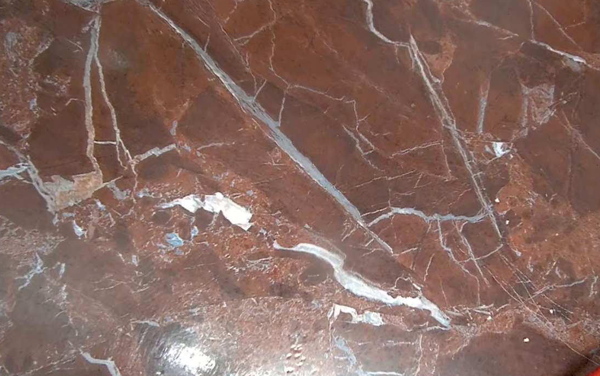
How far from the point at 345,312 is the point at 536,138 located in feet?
0.558

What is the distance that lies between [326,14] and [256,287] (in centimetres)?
17.0

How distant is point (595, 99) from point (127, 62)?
310 mm

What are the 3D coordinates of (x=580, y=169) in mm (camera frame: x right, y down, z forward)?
(195, -12, 232)

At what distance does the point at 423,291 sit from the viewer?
23.3 cm

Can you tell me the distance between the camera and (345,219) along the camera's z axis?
236 mm

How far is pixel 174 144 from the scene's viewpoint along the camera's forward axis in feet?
0.790

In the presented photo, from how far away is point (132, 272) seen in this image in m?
0.239

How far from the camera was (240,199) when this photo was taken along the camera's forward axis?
9.39 inches

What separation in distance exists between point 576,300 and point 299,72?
0.781 ft

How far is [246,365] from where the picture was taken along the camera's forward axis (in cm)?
23.6

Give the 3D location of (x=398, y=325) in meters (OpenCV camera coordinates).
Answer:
(0.066, 0.085, 0.233)

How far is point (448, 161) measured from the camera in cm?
23.5

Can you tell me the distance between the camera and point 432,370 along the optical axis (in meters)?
0.231

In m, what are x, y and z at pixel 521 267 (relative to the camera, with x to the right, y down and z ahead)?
(0.151, 0.051, 0.231)

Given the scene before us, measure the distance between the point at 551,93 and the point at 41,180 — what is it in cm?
33.1

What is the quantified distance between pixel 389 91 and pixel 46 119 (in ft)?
0.690

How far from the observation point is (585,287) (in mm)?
229
